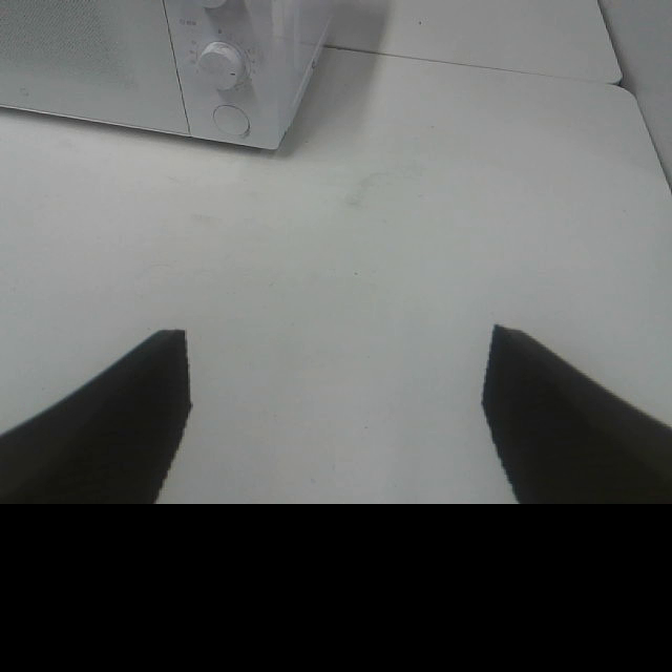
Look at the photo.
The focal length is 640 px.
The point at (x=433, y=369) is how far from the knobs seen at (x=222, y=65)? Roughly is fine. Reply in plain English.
The direct distance between the knobs seen at (x=222, y=65) and the point at (x=433, y=369) works out to 11 inches.

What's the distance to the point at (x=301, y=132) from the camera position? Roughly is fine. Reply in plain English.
The point at (x=301, y=132) lies at roughly 21 inches from the camera.

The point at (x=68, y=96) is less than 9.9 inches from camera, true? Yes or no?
no

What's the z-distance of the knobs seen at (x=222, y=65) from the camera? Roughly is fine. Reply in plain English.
Measured from the camera, the knobs seen at (x=222, y=65) are 19 inches away.

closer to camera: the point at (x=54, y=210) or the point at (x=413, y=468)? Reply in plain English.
Weighing the point at (x=54, y=210) against the point at (x=413, y=468) for camera distance, the nearer is the point at (x=413, y=468).

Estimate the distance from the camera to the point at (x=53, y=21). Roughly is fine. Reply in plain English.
Along the camera's viewing axis, the point at (x=53, y=21) is 20 inches out.

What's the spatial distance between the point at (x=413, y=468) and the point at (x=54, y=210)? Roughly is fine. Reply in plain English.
Taking depth into account, the point at (x=413, y=468) and the point at (x=54, y=210) are 13 inches apart.

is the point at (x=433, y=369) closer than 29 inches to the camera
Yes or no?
yes

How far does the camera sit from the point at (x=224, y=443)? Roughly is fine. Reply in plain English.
From the viewpoint of this photo, the point at (x=224, y=443) is 14 inches away.

